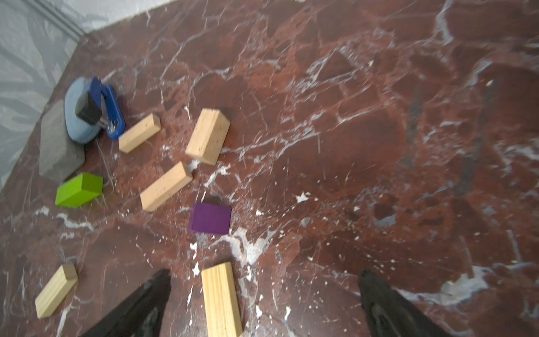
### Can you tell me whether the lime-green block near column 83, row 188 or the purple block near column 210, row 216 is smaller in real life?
The purple block

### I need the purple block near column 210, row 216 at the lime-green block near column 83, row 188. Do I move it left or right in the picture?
Left

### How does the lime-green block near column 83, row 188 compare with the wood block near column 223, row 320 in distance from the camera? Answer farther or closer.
Farther

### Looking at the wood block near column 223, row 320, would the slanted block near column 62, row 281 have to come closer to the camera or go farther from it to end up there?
Closer

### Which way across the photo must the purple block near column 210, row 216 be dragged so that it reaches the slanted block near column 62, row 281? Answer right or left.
Left

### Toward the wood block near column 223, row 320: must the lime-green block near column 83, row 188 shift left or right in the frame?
Right

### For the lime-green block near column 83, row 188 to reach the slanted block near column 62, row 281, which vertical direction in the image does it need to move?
Down

